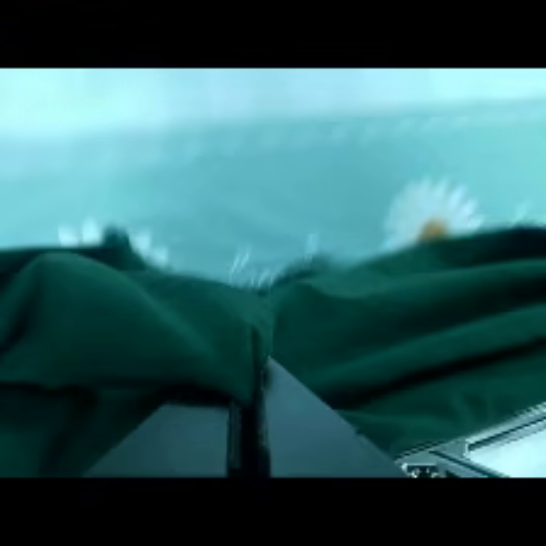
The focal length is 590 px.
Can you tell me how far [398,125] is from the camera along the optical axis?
53.8cm

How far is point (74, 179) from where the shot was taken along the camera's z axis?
42.9cm

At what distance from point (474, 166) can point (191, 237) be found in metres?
0.294

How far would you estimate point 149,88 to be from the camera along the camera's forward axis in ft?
1.498

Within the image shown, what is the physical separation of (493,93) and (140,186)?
370 mm

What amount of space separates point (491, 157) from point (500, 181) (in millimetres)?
26

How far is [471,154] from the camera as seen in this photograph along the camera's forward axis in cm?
56.7

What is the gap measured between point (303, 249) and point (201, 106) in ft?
0.472

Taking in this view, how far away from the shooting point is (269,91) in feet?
1.620

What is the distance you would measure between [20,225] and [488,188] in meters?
0.428

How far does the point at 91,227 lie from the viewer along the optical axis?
0.430 metres

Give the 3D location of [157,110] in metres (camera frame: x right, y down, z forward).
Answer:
(-0.076, -0.134, 0.457)

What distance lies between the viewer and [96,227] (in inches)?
16.97

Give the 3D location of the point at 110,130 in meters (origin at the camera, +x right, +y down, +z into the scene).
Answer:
(-0.108, -0.115, 0.442)

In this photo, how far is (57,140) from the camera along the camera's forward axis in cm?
42.7

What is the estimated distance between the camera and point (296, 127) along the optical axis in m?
0.500

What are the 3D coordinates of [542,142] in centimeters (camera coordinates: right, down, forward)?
(29.6, -14.4, 60.2)

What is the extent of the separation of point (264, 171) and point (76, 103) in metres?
0.155
